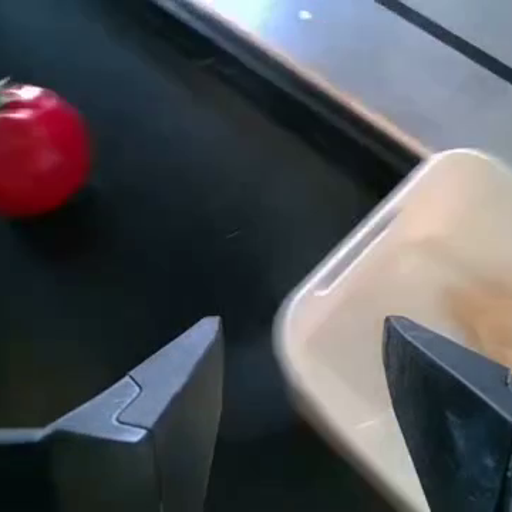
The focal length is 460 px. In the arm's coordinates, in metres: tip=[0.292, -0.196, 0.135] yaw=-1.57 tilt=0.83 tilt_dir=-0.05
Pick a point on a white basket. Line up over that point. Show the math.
White basket: at (488, 285)
Going straight down, the gripper lands at: (275, 419)
Offset right in the picture ≈ 0.116 m
Offset up in the picture ≈ 0.068 m
Picture right, in the arm's axes = (cos(yaw), sin(yaw)) = (cos(-1.57), sin(-1.57)) = (0.001, -1.000)
Picture up, in the arm's axes = (-sin(yaw), cos(yaw)) = (1.000, 0.001)
Move = offset right × picture right + offset up × picture up = 0.116 × (0.001, -1.000) + 0.068 × (1.000, 0.001) = (0.068, -0.116) m
Goal = tip + move = (0.292, -0.196) + (0.068, -0.116) = (0.360, -0.312) m
Distance to move = √(0.068² + (-0.116)²) = 0.134 m
Lined up already (within 0.02 m)? 0.134 ≥ 0.02, so no
